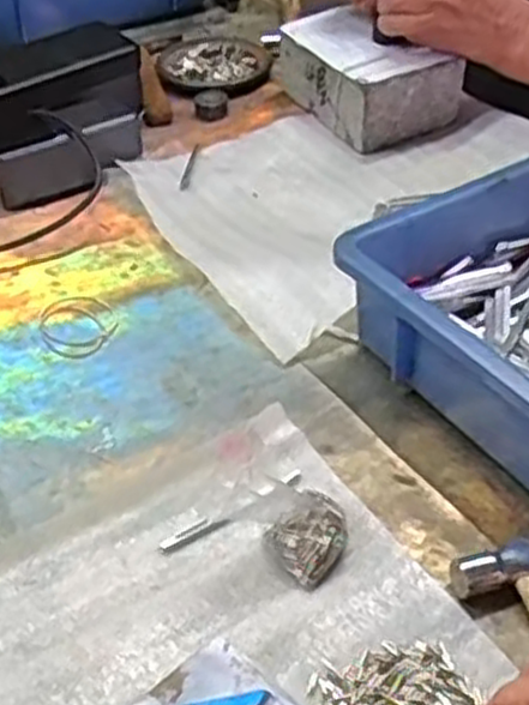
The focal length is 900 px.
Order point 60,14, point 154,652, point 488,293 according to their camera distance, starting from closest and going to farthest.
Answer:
point 154,652 → point 488,293 → point 60,14

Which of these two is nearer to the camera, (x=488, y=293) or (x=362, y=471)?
(x=362, y=471)

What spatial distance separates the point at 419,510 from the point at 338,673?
0.355 feet

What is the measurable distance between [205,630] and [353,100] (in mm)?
475

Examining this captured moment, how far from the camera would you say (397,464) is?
51.6 cm

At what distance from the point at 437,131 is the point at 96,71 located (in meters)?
0.29

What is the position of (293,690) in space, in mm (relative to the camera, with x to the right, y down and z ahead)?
(13, 157, 414)

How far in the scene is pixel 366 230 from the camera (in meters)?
0.56

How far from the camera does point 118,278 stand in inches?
25.53

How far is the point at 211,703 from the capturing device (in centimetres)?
35.8

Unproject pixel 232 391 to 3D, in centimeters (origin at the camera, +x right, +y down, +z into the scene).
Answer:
(-2.1, 2.5, 56.6)

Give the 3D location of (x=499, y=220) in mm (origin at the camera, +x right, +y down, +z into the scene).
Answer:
(155, -88, 620)

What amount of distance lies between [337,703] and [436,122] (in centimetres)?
52.5

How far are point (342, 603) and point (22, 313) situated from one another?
0.31 meters

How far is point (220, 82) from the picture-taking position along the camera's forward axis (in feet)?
2.78

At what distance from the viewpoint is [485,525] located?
0.49 m

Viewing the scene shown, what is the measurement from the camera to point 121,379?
1.868ft

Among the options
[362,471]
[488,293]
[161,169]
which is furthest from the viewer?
[161,169]

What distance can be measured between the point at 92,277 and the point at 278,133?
236 millimetres

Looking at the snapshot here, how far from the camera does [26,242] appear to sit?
0.68m

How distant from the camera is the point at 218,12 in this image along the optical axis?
3.235 ft

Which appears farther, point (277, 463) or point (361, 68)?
point (361, 68)

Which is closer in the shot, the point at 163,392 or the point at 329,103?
the point at 163,392
